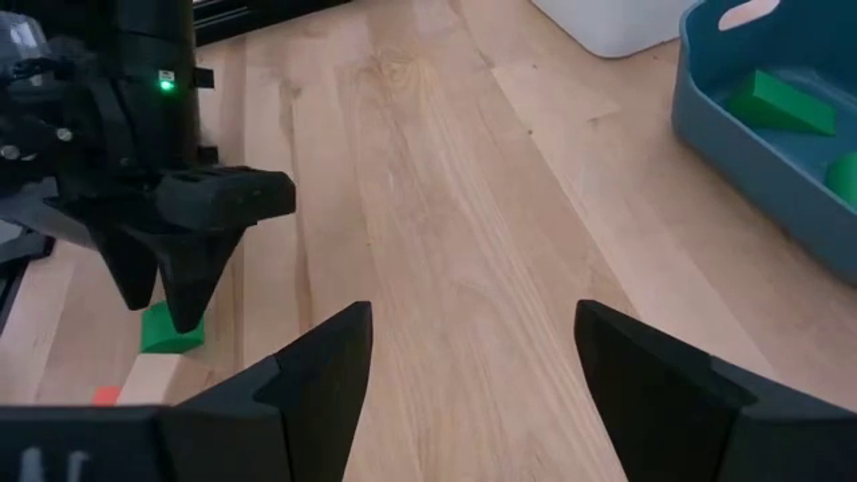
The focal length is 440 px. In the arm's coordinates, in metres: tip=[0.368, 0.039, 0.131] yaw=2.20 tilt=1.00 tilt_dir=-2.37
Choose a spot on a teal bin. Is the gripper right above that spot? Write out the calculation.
Teal bin: at (796, 44)
Going straight down, the gripper lands at: (509, 436)
Offset right in the picture ~ 0.228 m
Offset up in the picture ~ 0.243 m
Picture right, in the arm's axes = (cos(yaw), sin(yaw)) = (cos(2.20), sin(2.20)) = (-0.589, 0.808)
Picture up, in the arm's axes = (-sin(yaw), cos(yaw)) = (-0.808, -0.589)
Move = offset right * picture right + offset up * picture up = 0.228 * (-0.589, 0.808) + 0.243 * (-0.808, -0.589) = (-0.331, 0.041) m
New position = tip + move = (0.368, 0.039) + (-0.331, 0.041) = (0.037, 0.080) m
Distance to move = sqrt((-0.331)**2 + 0.041**2) = 0.334 m
Lined up (within 0.02 m)? 0.334 >= 0.02, so no
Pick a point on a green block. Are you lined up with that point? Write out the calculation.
Green block: at (769, 105)
Going straight down, the gripper lands at: (509, 436)
Offset right in the picture ~ 0.193 m
Offset up in the picture ~ 0.194 m
Picture right, in the arm's axes = (cos(yaw), sin(yaw)) = (cos(2.20), sin(2.20)) = (-0.589, 0.808)
Picture up, in the arm's axes = (-sin(yaw), cos(yaw)) = (-0.808, -0.589)
Move = offset right * picture right + offset up * picture up = 0.193 * (-0.589, 0.808) + 0.194 * (-0.808, -0.589) = (-0.270, 0.042) m
New position = tip + move = (0.368, 0.039) + (-0.270, 0.042) = (0.098, 0.081) m
Distance to move = sqrt((-0.270)**2 + 0.042**2) = 0.273 m
Lined up (within 0.02 m)? 0.273 >= 0.02, so no
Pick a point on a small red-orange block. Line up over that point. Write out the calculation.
Small red-orange block: at (105, 392)
Going straight down, the gripper lands at: (509, 436)
Offset right in the picture ~ -0.233 m
Offset up in the picture ~ 0.028 m
Picture right, in the arm's axes = (cos(yaw), sin(yaw)) = (cos(2.20), sin(2.20)) = (-0.589, 0.808)
Picture up, in the arm's axes = (-sin(yaw), cos(yaw)) = (-0.808, -0.589)
Move = offset right * picture right + offset up * picture up = -0.233 * (-0.589, 0.808) + 0.028 * (-0.808, -0.589) = (0.115, -0.205) m
New position = tip + move = (0.368, 0.039) + (0.115, -0.205) = (0.483, -0.166) m
Distance to move = sqrt(0.115**2 + (-0.205)**2) = 0.235 m
Lined up before the move (within 0.02 m)? 0.235 >= 0.02, so no
